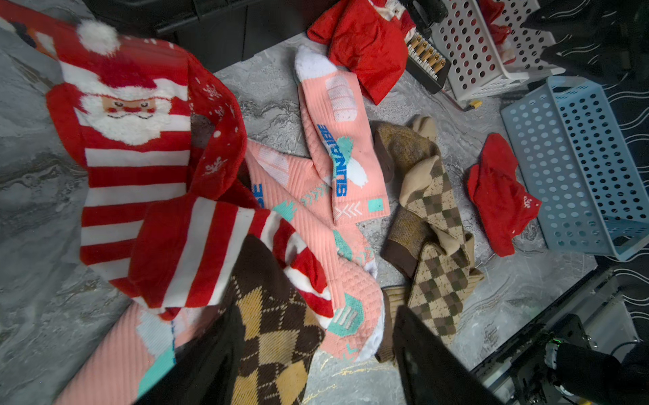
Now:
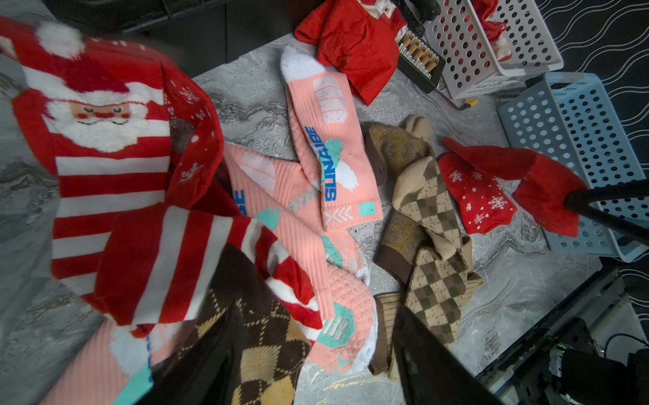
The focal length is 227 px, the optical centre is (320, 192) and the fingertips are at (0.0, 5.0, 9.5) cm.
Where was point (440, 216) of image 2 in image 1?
[445, 214]
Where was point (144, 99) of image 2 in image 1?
[169, 95]
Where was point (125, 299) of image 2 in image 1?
[156, 283]
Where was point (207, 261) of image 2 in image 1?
[230, 249]
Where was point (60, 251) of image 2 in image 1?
[89, 239]
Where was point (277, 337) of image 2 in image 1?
[296, 322]
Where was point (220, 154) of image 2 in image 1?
[244, 149]
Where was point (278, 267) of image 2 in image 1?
[296, 257]
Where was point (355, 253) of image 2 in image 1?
[363, 247]
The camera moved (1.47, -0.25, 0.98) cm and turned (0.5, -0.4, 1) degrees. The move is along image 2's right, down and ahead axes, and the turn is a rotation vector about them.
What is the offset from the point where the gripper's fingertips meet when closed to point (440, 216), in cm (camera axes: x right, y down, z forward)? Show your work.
Match in image 1: (445, 214)
Lens distortion: small
With the camera's turn undone = (445, 214) rotated by (-0.5, 0.4, -1) degrees = (448, 214)
Disparity in x = 448 - 440 = 8 px, too small to triangulate
Depth ≈ 29.3 cm
Right of the camera = (x - centre x) · depth / focal length = (440 - 320) · 29.3 / 227 = 15.5 cm
Down from the camera = (y - centre y) · depth / focal length = (216 - 192) · 29.3 / 227 = 3.1 cm
From the fingertips = (right, down, depth) - fingertips = (15.5, 3.1, 29.3) - (0.0, 5.0, 9.5) = (15.5, -1.9, 19.8) cm
Would the fingertips close on that exact spot? no
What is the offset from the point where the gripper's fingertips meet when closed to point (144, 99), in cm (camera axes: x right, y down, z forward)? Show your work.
Match in image 1: (169, 95)
Lens distortion: small
With the camera's turn undone = (169, 95) rotated by (-0.5, 0.4, -1) degrees = (170, 100)
Disparity in x = 170 - 144 = 26 px
Pixels from centre = 170 - 320 = -150 px
Depth = (focal length · move right - pixels from centre · move ahead) / disparity = (227 · 1.47 - (-150) · 0.98) / 26 = (333.69 - (-147)) / 26 = 480.69 / 26 = 18.5 cm
Right of the camera ≈ -14.3 cm
Down from the camera ≈ -7.1 cm
From the fingertips = (right, down, depth) - fingertips = (-14.3, -7.1, 18.5) - (0.0, 5.0, 9.5) = (-14.3, -12.1, 9.0) cm
Would the fingertips close on that exact spot? no
